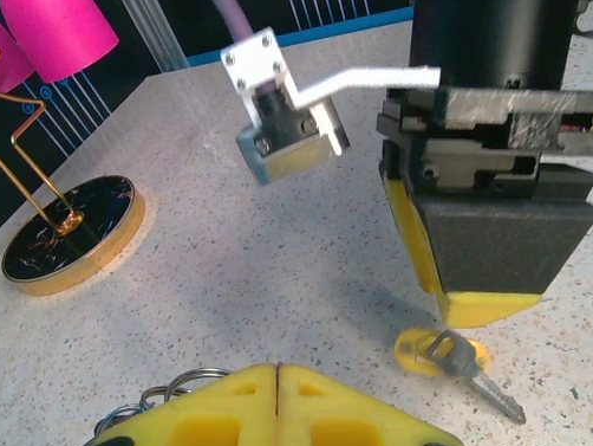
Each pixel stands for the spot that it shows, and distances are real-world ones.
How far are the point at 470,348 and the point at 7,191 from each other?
1.903 feet

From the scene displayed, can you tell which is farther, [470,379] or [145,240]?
[145,240]

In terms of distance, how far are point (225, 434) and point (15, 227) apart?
57.6 centimetres

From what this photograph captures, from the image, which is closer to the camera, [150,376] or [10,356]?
[150,376]

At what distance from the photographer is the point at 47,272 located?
408 millimetres

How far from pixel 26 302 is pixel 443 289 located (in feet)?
1.321

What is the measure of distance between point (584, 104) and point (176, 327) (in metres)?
0.285

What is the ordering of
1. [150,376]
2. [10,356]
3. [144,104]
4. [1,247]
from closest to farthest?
[150,376], [10,356], [1,247], [144,104]

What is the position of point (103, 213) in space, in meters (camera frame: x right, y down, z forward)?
(-0.195, -0.009, 0.452)

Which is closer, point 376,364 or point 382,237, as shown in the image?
point 376,364

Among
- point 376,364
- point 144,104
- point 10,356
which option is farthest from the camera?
point 144,104

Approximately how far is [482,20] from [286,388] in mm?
137

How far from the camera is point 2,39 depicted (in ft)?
1.430

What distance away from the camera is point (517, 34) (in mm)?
153

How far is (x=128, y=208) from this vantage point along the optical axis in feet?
1.458

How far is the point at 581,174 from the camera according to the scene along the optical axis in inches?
6.28

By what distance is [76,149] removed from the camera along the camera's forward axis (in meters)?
0.657

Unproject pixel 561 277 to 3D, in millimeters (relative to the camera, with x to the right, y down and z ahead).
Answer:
(150, 31, 266)

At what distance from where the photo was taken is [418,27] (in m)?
0.175

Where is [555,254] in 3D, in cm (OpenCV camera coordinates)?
(9.0, 1.1, 16.3)

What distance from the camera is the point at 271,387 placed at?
0.263ft

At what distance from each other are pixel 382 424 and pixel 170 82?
2.425 ft

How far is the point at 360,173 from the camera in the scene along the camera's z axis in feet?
1.300
